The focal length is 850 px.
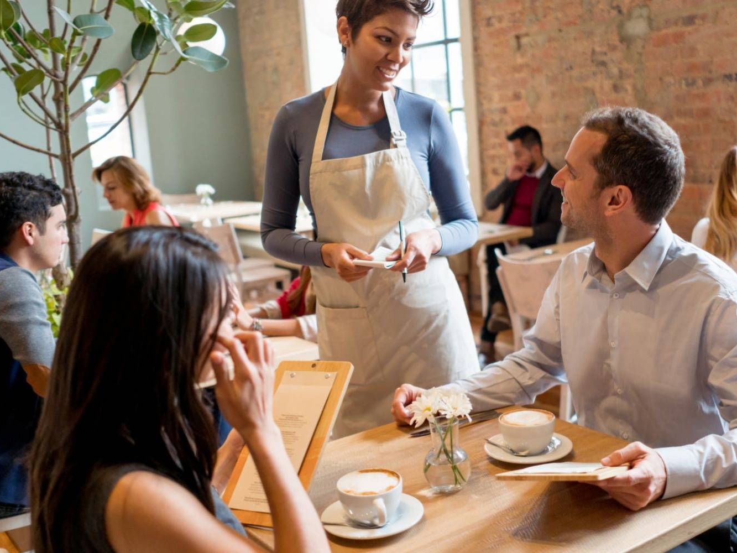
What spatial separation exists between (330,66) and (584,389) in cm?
676

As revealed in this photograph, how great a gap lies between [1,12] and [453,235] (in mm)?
1364

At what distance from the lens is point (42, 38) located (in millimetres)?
2661

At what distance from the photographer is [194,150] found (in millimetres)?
8985

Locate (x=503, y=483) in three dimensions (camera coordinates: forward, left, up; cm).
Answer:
(144, -23, -35)

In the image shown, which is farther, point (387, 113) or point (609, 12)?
point (609, 12)

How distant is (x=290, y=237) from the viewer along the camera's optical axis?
88.0 inches

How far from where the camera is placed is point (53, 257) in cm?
248

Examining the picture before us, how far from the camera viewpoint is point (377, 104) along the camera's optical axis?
220cm

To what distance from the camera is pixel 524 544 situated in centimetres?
123

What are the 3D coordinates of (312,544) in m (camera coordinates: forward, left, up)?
(1.12, 0.07, -0.35)

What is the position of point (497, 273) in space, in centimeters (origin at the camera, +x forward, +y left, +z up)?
(415, -64, 2)

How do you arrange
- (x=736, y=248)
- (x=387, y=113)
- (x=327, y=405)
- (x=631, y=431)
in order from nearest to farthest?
(x=327, y=405), (x=631, y=431), (x=387, y=113), (x=736, y=248)

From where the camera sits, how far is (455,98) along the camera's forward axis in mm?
6826

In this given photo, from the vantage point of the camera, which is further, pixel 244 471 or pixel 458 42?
pixel 458 42

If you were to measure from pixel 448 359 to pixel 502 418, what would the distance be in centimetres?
65

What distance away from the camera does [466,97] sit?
6.29 meters

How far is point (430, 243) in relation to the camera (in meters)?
2.12

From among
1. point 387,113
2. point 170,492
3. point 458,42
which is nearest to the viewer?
point 170,492

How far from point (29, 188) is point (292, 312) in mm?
1233

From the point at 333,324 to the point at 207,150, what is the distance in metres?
7.13

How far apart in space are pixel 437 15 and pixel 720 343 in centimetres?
584

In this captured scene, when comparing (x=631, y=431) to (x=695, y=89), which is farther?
(x=695, y=89)
